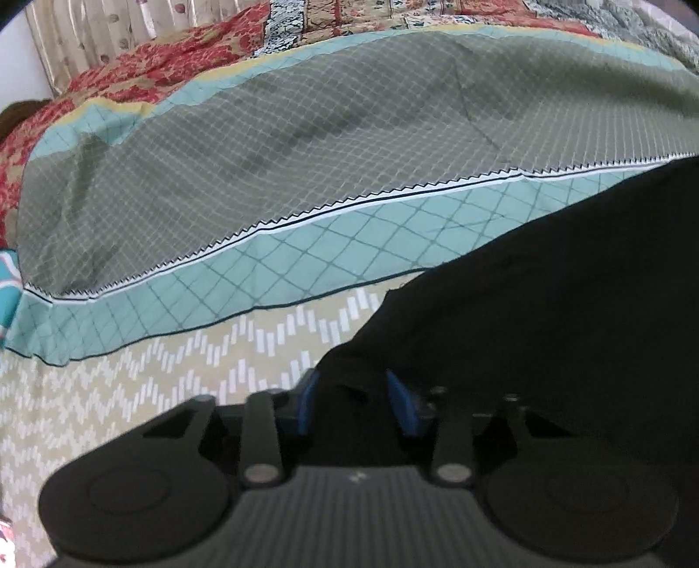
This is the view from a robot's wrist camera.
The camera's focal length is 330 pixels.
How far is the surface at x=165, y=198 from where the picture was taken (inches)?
Close to 13.1 in.
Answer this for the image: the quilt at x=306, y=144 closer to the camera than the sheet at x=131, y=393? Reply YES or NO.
NO
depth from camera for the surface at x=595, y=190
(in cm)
Somewhere near 22.2 cm.
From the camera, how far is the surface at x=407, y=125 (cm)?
Around 32.6 cm.
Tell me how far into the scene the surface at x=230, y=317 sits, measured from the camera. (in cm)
It's roughly 22.2 cm from the lens.
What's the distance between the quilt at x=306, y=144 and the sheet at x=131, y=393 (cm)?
They're about 30.2 cm apart.
